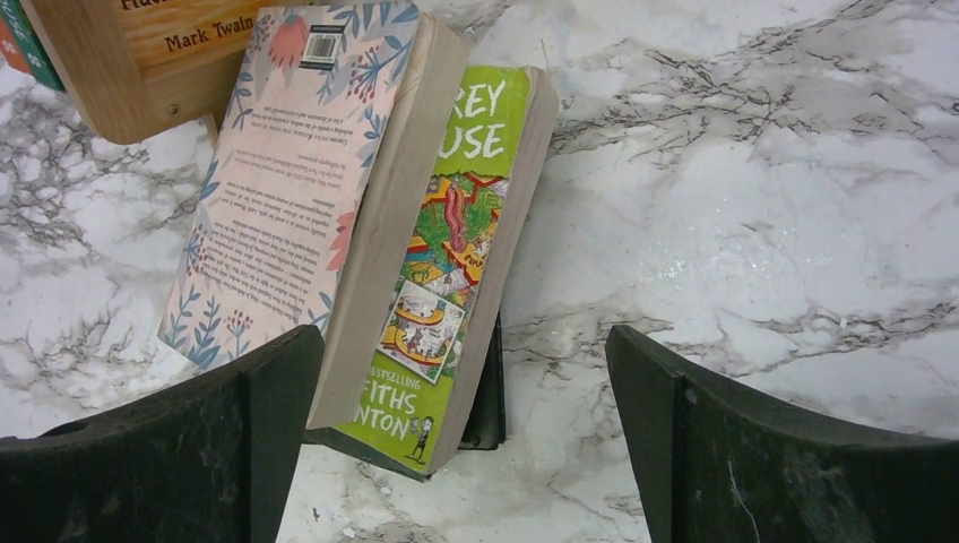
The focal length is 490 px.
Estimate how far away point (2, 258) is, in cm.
42.6
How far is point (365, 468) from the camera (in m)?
0.305
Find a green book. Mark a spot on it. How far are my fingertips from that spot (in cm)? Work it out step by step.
Where the fingertips would meet: at (460, 335), depth ≈ 14.9 cm
Green book: at (400, 434), depth ≈ 23.6 cm
Forward = object depth - fingertip depth = 23.6 - 14.9 = 8.7 cm
Right of the fingertips ≈ -3.3 cm
Down from the fingertips ≈ 5.9 cm
Total distance = √(forward² + right² + down²) = √(8.7² + (-3.3)² + 5.9²) = 11.0 cm
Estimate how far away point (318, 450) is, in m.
0.316
